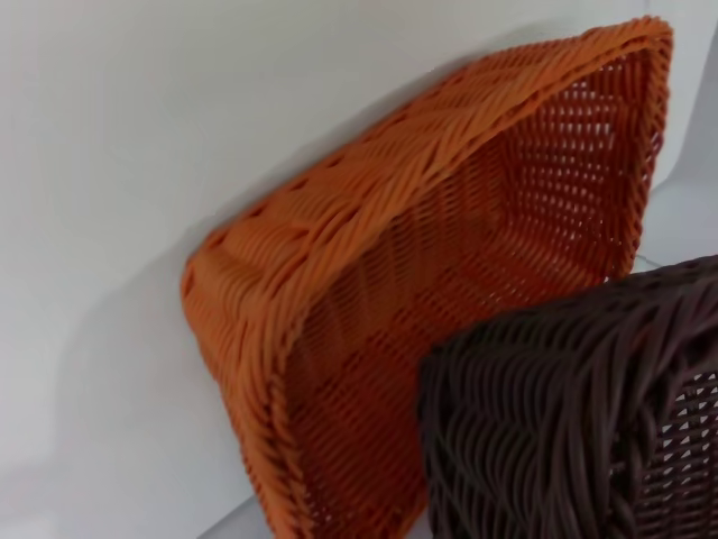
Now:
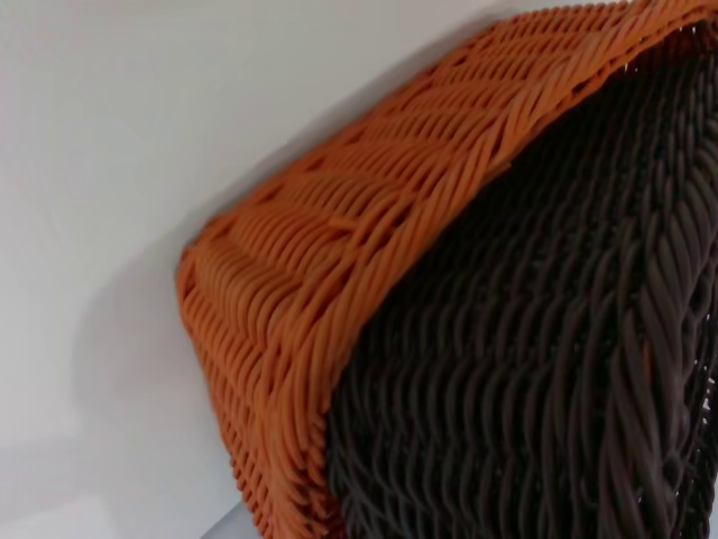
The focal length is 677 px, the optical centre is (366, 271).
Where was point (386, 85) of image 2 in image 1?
[366, 124]
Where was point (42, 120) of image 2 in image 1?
[56, 127]
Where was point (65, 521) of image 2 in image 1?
[64, 504]
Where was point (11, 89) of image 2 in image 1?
[32, 99]
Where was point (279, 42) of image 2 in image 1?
[264, 78]
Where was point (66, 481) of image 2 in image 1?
[66, 462]
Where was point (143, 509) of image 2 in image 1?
[137, 505]
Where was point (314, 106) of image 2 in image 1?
[298, 136]
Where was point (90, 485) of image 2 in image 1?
[88, 471]
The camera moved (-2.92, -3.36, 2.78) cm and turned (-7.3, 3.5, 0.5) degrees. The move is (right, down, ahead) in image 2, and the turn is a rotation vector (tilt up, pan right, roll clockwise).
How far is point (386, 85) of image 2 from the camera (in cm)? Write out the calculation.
In image 1: (366, 124)
Lens distortion: small
Corrected for the turn = (366, 124) rotated by (7.3, -3.5, -0.5) degrees = (322, 30)
Disparity in x = 322 − 386 = -64 px
Pixels from centre = 322 − 366 = -44 px
Depth = (focal length × move right − pixels from centre × move ahead) ÷ disparity = (677 × (-2.92) − (-44) × 2.78) ÷ (-64) = (-1976.84 − (-122.32)) ÷ (-64) = -1854.52 ÷ (-64) = 29.0 cm
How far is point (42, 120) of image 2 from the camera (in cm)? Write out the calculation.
In image 1: (56, 127)
Lens distortion: small
Corrected for the turn = (56, 127) rotated by (7.3, -3.5, -0.5) degrees = (-10, 31)
Disparity in y = 31 − 120 = -89 px
Pixels from centre = 31 − 271 = -240 px
Depth = (focal length × move down − pixels from centre × move ahead) ÷ disparity = (677 × (-3.36) − (-240) × 2.78) ÷ (-89) = (-2274.72 − (-667.2)) ÷ (-89) = -1607.52 ÷ (-89) = 18.1 cm
